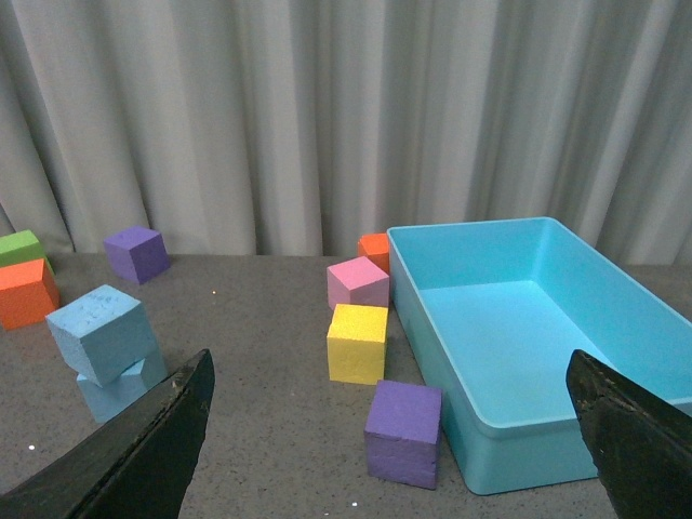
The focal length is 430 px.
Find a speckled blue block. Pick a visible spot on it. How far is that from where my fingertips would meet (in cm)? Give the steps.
Where the fingertips would meet: at (380, 361), depth ~ 10.0 cm
Speckled blue block: at (102, 332), depth ~ 37.0 cm
Ahead = object depth - fingertip depth = 37.0 - 10.0 = 27.0 cm
Right of the fingertips ~ -22.0 cm
Down from the fingertips ~ 3.6 cm
Total distance = sqrt(ahead**2 + right**2 + down**2) = sqrt(27.0**2 + (-22.0)**2 + 3.6**2) = 35.0 cm
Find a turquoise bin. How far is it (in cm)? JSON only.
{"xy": [498, 300], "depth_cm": 59.7}
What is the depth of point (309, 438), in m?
0.41
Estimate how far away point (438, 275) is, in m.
0.62
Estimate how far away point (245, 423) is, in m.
0.42
